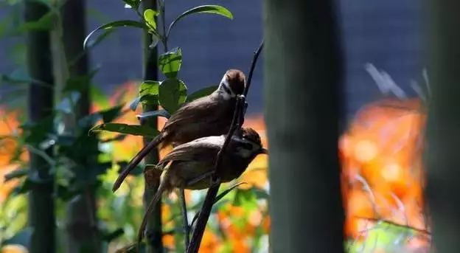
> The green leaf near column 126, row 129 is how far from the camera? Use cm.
Approximately 175.5 centimetres
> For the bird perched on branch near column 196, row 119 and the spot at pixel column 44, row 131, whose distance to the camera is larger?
The spot at pixel column 44, row 131
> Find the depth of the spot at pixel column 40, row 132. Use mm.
Approximately 2394 millimetres
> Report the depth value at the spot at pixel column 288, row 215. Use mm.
Approximately 1427 millimetres
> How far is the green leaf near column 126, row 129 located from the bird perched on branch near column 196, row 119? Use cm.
Approximately 9.0 centimetres
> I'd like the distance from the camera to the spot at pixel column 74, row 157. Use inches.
Approximately 92.3 inches
